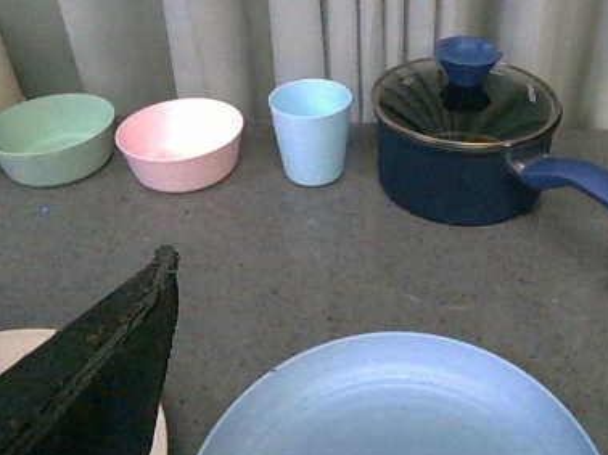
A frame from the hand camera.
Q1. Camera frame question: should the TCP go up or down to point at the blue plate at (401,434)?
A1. Down.

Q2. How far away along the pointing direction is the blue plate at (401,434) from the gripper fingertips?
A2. 16.5 cm.

